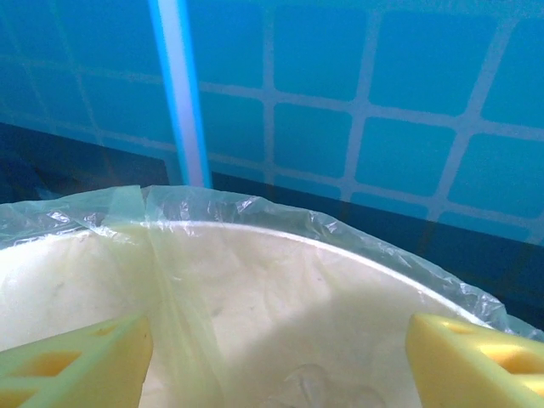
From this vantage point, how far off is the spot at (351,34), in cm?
11.2 cm
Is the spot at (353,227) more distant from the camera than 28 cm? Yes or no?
no
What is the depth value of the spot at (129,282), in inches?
5.3 in
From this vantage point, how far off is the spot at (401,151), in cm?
12.9 cm
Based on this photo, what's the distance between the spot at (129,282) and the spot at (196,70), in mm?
93 mm
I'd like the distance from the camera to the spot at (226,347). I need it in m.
0.160 m
